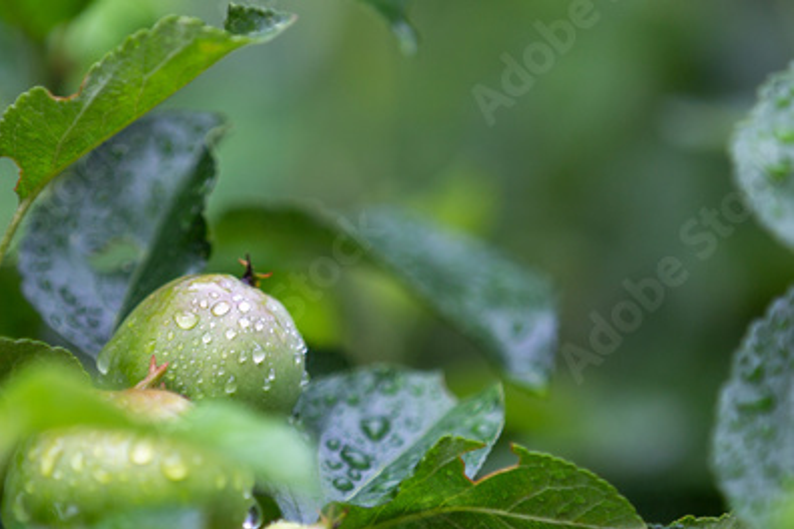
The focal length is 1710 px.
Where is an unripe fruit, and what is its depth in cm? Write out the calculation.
Position in the image: (121, 473)
Edges: (9, 477), (247, 473)
Size in the image = sqrt((247 - 9)^2 + (477 - 473)^2) = 238 px
Real size: about 3.4 cm
Distance from the camera = focal length * real size / size in the image = 1710 * 3.4 / 238 = 24.4 cm
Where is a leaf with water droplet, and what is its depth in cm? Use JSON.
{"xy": [478, 527], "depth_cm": 26.8}
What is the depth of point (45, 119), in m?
0.273
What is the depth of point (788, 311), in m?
0.252
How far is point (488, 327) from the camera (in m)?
0.400
